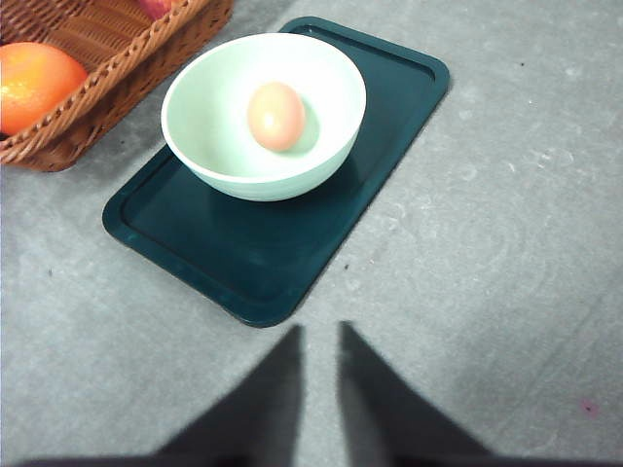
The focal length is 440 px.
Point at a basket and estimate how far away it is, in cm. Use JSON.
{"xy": [128, 53], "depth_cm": 32.3}
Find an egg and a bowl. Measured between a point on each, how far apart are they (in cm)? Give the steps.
Egg: pixel (275, 112), depth: about 30.9 cm
Bowl: pixel (206, 131), depth: about 31.6 cm
Gap in the image plane: about 5.2 cm
Depth gap = 31.6 - 30.9 = 0.7 cm
Distance = sqrt(gap in the image plane^2 + depth gap^2) = sqrt(5.2^2 + 0.7^2) = 5.2 cm
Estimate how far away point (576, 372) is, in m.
0.255
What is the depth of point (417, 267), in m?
0.293
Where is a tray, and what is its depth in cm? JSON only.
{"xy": [254, 257], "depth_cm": 29.9}
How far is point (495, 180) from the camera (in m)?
0.322
